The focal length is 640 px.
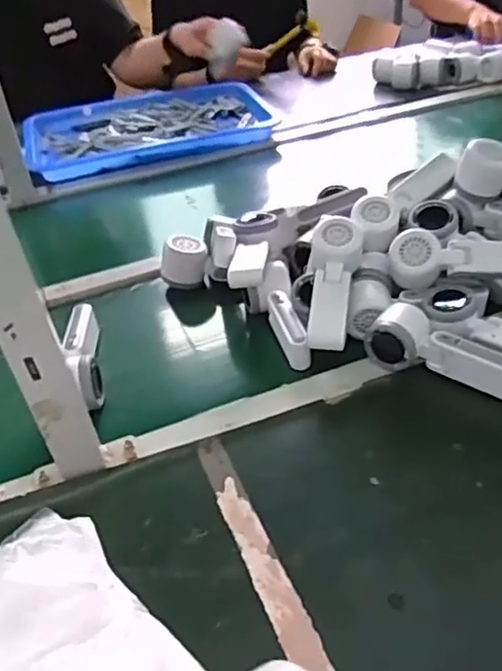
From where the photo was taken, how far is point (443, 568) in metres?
0.485

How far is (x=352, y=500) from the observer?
554 mm

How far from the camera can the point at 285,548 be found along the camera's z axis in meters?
0.530

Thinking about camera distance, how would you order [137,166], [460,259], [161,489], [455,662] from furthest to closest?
[137,166], [460,259], [161,489], [455,662]

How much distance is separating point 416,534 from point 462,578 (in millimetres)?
50

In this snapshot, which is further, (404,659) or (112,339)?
(112,339)

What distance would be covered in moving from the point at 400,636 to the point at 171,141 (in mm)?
977

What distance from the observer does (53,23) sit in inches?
61.21

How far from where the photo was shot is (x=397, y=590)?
1.567 feet

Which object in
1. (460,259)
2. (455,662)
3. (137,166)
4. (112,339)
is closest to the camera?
(455,662)

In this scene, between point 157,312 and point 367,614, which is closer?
point 367,614

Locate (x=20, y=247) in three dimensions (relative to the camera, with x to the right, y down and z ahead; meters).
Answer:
(-0.407, -0.153, 1.186)

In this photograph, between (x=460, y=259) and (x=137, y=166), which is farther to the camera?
(x=137, y=166)

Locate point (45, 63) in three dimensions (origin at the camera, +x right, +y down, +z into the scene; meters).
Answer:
(-0.476, -0.627, 1.579)

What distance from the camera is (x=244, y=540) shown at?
0.537 meters

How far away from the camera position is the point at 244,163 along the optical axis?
1272 mm

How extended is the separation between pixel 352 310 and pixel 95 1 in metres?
1.226

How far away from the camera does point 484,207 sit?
77.3cm

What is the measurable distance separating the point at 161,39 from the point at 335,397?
1127mm

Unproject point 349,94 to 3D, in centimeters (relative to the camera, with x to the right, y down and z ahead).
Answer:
(22.7, -54.5, 150.0)

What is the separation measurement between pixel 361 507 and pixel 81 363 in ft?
1.060

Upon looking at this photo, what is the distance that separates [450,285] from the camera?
726 mm

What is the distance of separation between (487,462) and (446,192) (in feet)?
1.204
